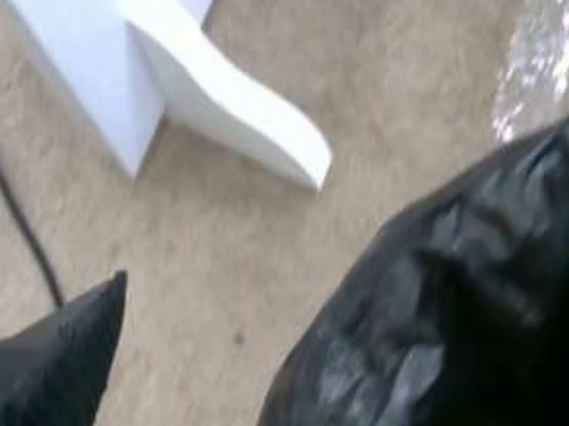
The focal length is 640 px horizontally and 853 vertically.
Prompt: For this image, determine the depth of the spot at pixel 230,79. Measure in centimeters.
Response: About 46.9 centimeters.

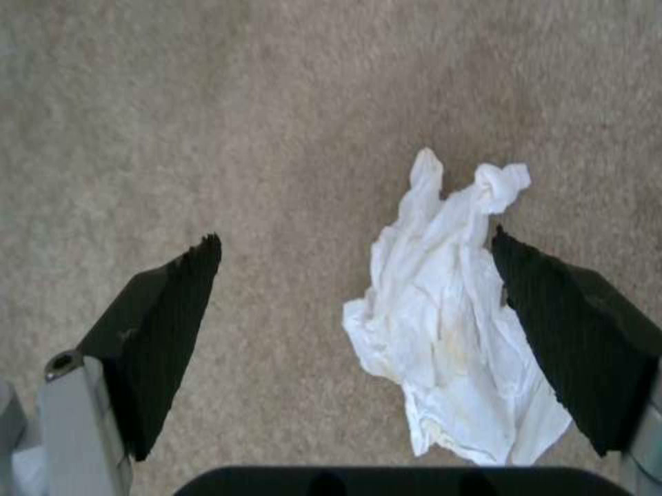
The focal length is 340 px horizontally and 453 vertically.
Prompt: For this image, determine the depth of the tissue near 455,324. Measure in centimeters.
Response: About 14.4 centimeters.

